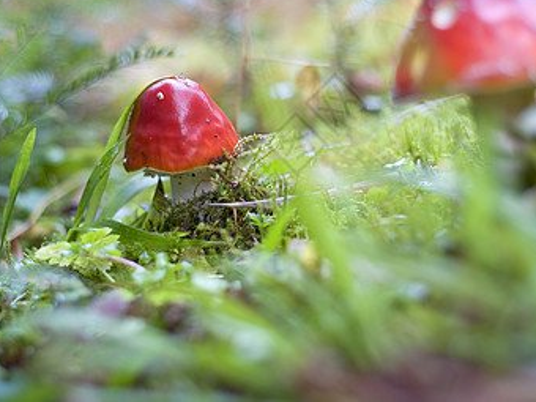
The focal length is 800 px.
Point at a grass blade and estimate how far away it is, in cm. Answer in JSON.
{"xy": [100, 174], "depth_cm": 27.4}
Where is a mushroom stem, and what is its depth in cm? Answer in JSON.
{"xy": [191, 183], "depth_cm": 29.2}
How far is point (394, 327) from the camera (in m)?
0.172
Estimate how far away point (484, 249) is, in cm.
16.9
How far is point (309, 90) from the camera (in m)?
0.426
